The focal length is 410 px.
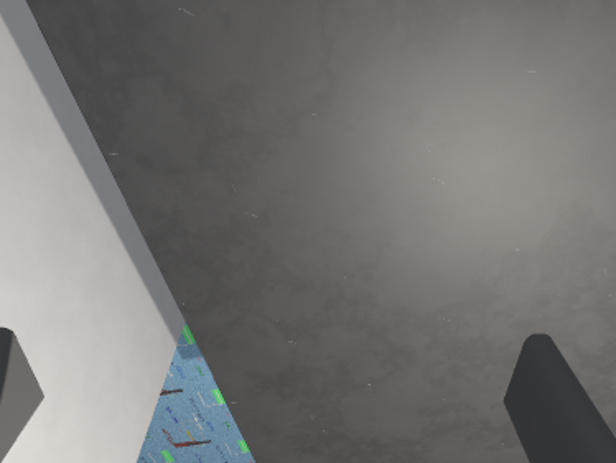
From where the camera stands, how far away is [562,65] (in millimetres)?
343

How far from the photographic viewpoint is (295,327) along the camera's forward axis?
0.515 metres

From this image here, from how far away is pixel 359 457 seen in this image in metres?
0.673

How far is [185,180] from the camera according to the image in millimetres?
405

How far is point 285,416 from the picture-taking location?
61.3 cm

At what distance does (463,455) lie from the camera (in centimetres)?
67.2

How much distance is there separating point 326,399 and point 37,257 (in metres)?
0.579

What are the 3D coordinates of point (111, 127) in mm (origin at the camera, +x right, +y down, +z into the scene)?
(-178, -95, 376)

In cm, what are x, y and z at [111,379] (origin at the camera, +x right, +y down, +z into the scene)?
(-42.6, 32.0, 92.2)

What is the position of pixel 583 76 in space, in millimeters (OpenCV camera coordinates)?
(241, -135, 348)

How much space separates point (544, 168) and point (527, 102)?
7.3 cm

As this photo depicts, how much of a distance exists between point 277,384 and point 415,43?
455 millimetres

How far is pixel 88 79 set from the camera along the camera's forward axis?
35.3 centimetres

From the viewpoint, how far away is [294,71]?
1.141 feet

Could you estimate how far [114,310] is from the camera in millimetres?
971

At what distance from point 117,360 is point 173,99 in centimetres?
78.2
